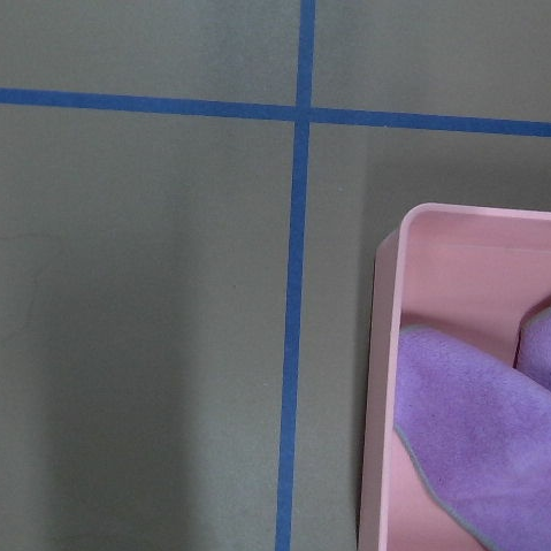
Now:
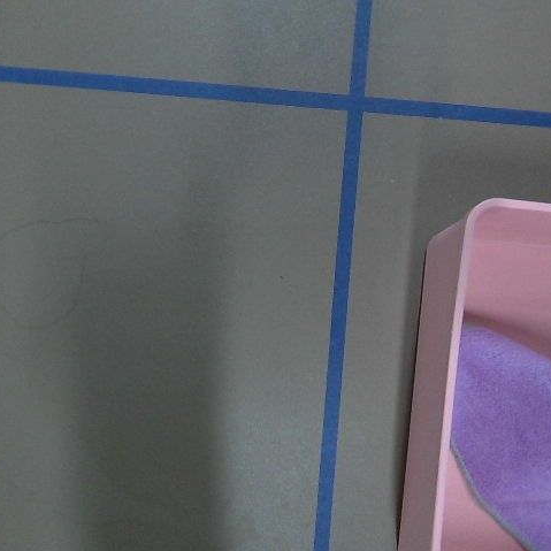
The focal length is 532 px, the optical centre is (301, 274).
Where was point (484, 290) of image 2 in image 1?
[433, 292]
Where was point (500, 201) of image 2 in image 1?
[435, 206]
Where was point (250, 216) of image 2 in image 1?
[201, 227]
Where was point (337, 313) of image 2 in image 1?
[291, 320]
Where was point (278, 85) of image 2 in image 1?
[226, 98]
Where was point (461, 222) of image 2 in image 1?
[398, 227]
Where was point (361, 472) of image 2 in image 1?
[319, 475]
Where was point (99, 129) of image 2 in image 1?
[48, 145]
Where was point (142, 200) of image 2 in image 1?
[93, 214]
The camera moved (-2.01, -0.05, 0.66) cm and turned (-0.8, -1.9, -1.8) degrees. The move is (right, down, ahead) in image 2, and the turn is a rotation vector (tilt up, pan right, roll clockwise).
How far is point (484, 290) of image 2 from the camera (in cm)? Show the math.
Match in image 1: (433, 292)
Lens distortion: small
Without the rotation = (433, 292) rotated by (0.8, 1.9, 1.8) degrees = (451, 289)
Parallax in x = 451 - 484 = -33 px
Pixels from centre = 451 - 301 = 150 px
Depth = (focal length * move right - pixels from centre * move ahead) / parallax = (532 * (-2.01) - 150 * 0.66) / (-33) = (-1069.32 - 99) / (-33) = -1168.32 / (-33) = 35.4 cm
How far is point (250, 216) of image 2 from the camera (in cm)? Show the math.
Match in image 1: (201, 227)
Lens distortion: small
Without the rotation = (201, 227) rotated by (0.8, 1.9, 1.8) degrees = (221, 217)
Parallax in x = 221 - 250 = -29 px
Pixels from centre = 221 - 301 = -80 px
Depth = (focal length * move right - pixels from centre * move ahead) / parallax = (532 * (-2.01) - (-80) * 0.66) / (-29) = (-1069.32 - (-52.8)) / (-29) = -1016.52 / (-29) = 35.1 cm
